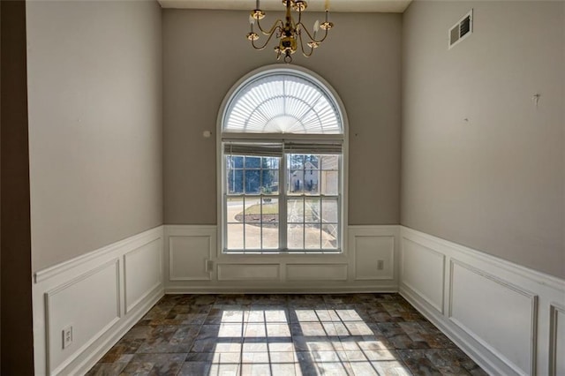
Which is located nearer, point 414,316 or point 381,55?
point 414,316

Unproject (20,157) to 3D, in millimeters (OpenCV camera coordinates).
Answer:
(-1514, -176, 1706)

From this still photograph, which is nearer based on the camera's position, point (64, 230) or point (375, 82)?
point (64, 230)

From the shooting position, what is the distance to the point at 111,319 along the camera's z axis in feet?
8.39

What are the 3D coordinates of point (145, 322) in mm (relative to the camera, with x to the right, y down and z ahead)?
(-1378, 1351, 2961)

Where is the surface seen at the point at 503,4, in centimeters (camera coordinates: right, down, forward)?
(156, -130, 209)

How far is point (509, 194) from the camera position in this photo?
2020 mm

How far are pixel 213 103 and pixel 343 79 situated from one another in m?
1.65

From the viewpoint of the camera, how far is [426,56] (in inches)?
122

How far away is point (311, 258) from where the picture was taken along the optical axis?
3725 millimetres

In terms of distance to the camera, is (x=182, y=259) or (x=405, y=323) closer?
(x=405, y=323)

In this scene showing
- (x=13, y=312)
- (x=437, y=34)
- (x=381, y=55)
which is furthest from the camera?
(x=381, y=55)

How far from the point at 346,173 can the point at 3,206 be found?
3155 millimetres

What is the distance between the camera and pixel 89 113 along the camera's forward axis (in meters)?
2.23

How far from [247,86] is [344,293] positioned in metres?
2.89

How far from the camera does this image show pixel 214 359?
2.36 metres

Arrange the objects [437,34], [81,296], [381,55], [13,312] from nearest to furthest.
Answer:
[13,312], [81,296], [437,34], [381,55]

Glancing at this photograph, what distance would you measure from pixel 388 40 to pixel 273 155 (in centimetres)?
203

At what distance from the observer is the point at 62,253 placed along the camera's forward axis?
1975 mm

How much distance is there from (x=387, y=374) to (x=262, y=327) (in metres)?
1.17

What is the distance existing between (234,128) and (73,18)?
1933 mm

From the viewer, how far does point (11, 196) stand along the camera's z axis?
1.72m

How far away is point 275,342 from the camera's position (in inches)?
102
